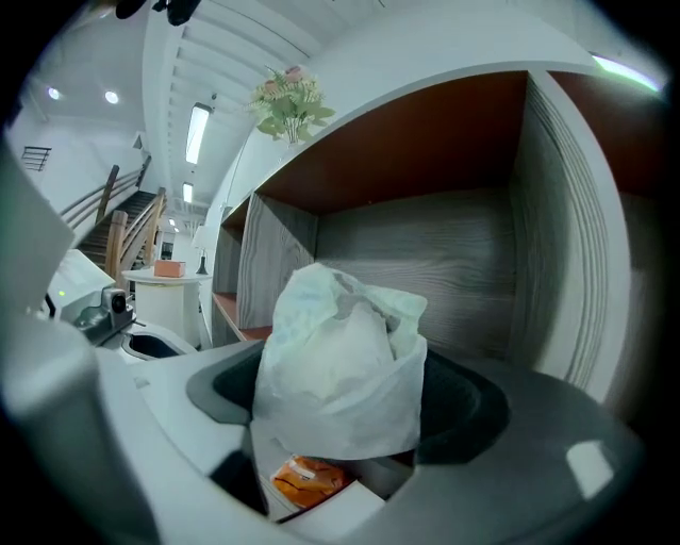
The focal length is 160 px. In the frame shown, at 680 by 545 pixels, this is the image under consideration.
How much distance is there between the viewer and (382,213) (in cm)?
21.4

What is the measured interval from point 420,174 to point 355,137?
3.07 inches

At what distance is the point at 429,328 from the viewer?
0.542 ft

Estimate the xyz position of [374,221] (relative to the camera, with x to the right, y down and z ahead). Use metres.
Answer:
(0.049, -0.073, 0.223)

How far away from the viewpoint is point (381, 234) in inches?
8.46

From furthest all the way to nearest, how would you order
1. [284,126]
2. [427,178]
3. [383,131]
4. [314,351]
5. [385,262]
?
[284,126] → [385,262] → [427,178] → [383,131] → [314,351]

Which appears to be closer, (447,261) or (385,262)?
(447,261)

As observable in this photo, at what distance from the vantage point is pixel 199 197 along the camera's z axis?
3.00m

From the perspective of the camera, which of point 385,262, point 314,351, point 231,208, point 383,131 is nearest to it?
point 314,351

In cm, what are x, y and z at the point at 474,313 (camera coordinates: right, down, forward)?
(13.9, 4.3, 13.6)

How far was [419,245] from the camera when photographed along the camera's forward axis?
180 mm

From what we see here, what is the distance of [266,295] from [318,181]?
183 millimetres

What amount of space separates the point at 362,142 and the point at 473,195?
0.14 m

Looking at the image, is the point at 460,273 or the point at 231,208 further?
the point at 231,208

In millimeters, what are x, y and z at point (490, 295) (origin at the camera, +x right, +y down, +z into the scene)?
(151, 24, 126)

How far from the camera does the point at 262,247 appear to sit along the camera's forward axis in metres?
0.23

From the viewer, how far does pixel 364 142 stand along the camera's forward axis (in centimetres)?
11.2

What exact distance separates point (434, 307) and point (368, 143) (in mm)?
178

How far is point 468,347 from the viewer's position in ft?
0.44

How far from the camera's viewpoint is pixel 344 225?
261 millimetres

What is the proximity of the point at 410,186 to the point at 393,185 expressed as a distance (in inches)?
0.80

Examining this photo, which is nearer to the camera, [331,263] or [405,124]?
[405,124]

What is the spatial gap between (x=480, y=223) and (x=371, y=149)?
0.444 feet
